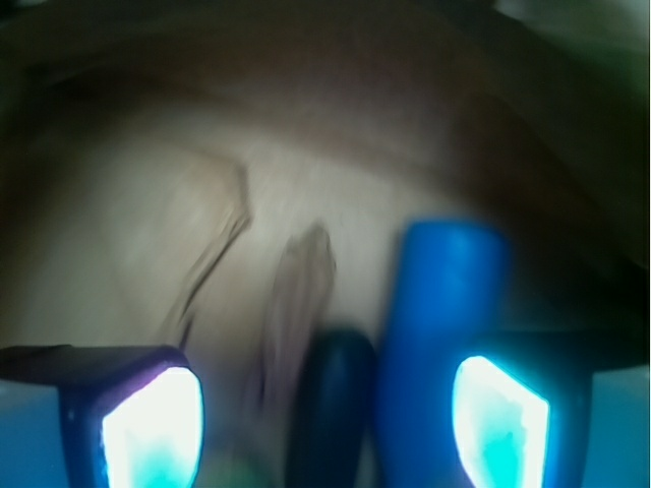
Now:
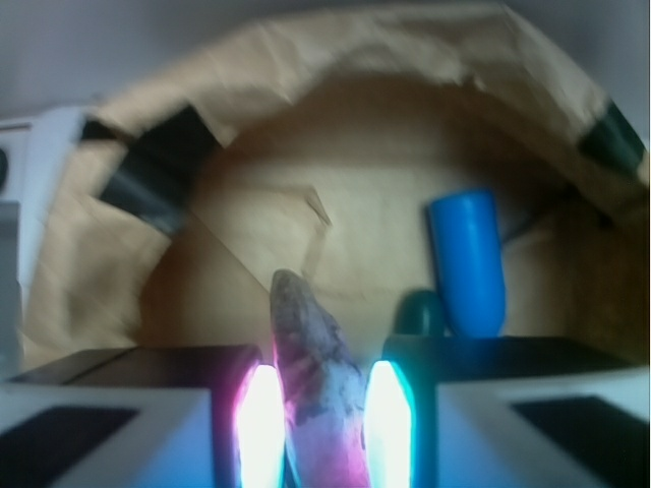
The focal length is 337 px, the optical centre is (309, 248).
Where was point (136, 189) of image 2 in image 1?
moved
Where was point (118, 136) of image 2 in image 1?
moved
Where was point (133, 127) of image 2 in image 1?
moved
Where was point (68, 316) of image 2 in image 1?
out of view
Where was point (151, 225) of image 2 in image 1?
moved
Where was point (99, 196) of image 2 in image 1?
out of view
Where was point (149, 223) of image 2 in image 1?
moved
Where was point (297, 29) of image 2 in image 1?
out of view
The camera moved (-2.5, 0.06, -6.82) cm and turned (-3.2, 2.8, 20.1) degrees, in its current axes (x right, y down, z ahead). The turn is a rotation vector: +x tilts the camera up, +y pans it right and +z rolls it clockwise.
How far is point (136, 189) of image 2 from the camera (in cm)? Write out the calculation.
Same point in image 1: it moved, so can't triangulate
Estimated depth ≈ 9.6 cm
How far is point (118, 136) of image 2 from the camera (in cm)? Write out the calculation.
Same point in image 1: it moved, so can't triangulate
Estimated depth ≈ 9.0 cm
